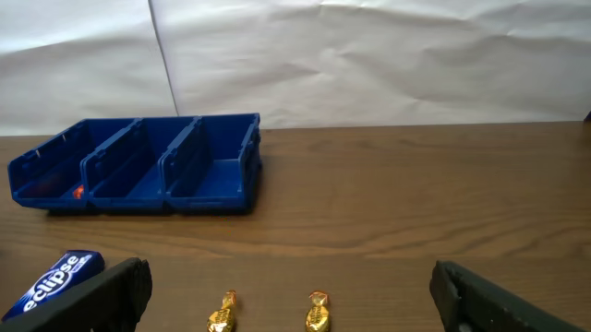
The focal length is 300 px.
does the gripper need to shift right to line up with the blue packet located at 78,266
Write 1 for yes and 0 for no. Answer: 0
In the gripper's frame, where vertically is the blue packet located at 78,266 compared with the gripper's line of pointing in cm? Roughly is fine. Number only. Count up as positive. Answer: -15
